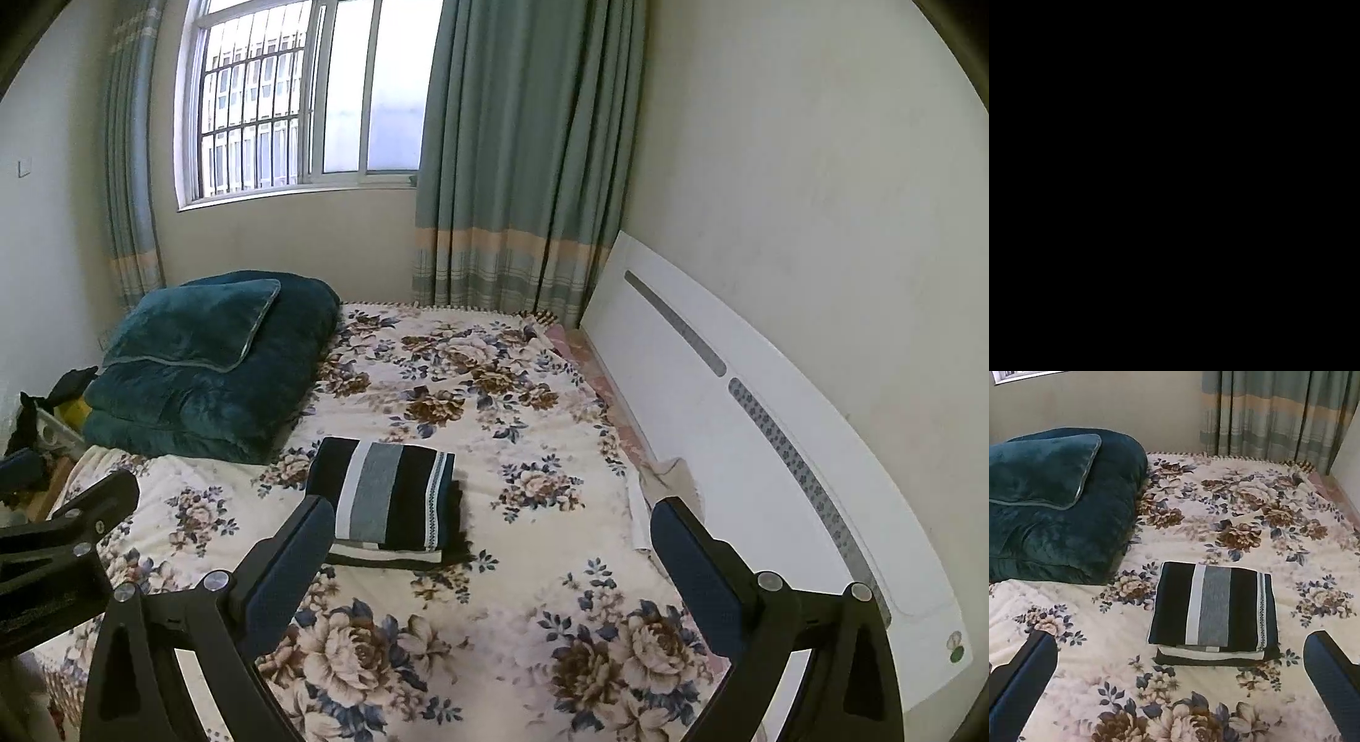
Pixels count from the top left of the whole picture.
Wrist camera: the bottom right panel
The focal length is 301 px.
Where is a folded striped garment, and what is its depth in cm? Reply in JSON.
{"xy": [1213, 609], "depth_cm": 64.4}
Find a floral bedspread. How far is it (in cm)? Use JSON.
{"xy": [1226, 726], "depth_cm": 55.6}
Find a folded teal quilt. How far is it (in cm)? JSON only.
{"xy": [1040, 511], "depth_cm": 89.6}
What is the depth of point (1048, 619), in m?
0.763
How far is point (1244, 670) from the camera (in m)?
0.659
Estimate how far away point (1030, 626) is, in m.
0.742
